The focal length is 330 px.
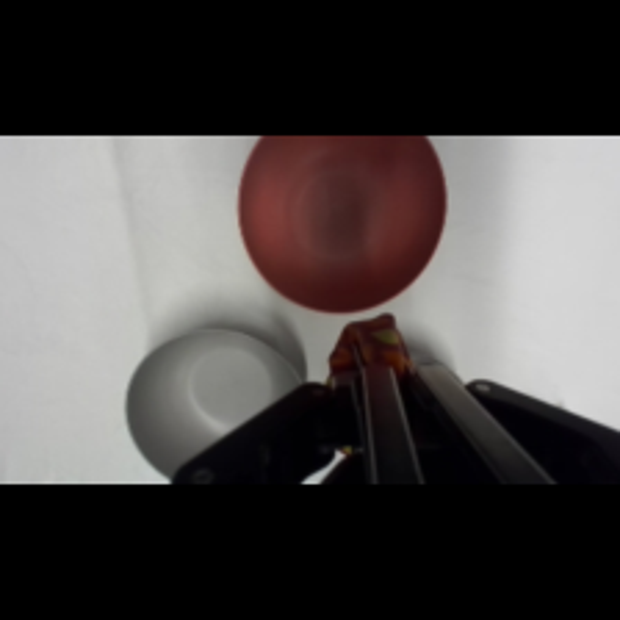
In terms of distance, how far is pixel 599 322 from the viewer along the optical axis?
369 millimetres

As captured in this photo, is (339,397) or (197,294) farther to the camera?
(197,294)

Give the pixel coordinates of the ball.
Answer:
(366, 347)

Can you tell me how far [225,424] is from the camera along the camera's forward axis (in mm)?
388

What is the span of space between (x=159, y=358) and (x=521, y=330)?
38.4 centimetres

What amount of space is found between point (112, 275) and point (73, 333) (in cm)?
8.1

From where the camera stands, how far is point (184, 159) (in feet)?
1.069

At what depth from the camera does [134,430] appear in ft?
1.065

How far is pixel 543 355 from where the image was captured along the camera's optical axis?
1.239 feet

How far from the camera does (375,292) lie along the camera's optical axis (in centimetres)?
31.3

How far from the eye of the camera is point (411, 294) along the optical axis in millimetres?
360

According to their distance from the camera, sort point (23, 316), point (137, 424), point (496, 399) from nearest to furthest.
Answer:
point (496, 399) → point (137, 424) → point (23, 316)

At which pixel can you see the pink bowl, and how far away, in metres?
(341,222), 0.340 metres

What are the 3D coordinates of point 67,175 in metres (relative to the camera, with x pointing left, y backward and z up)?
(0.238, -0.327, 0.136)

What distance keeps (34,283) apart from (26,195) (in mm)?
89

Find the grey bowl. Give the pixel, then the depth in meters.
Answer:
(208,394), 0.378 meters

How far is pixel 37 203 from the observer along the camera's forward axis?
0.333 metres

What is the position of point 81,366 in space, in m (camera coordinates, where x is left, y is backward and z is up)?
(0.256, -0.373, -0.059)

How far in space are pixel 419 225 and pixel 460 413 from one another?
10.06 inches

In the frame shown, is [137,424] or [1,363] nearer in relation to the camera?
[137,424]
